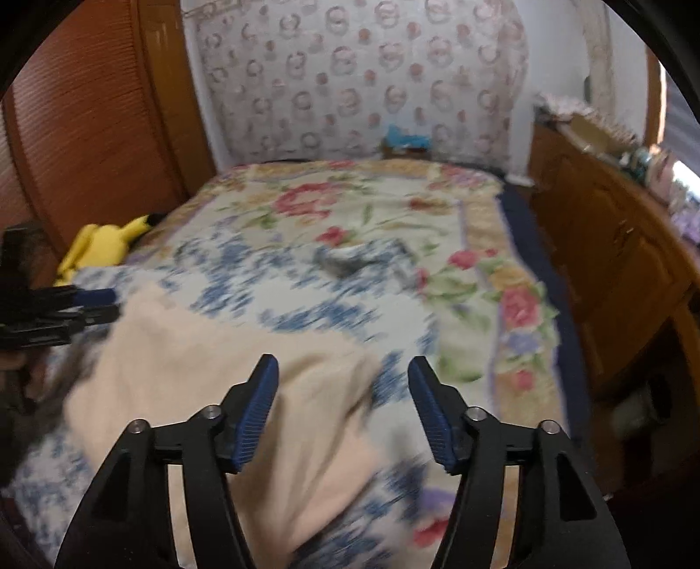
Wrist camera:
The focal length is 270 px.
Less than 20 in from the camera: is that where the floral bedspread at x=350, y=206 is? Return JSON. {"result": false}
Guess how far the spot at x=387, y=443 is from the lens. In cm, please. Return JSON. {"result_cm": 15.0}
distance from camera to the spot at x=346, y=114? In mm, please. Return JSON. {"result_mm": 1555}
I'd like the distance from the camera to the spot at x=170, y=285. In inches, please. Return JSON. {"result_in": 11.2}
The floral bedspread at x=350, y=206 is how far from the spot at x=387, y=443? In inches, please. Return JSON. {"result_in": 33.2}
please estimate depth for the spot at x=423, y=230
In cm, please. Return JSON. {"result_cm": 75.9}
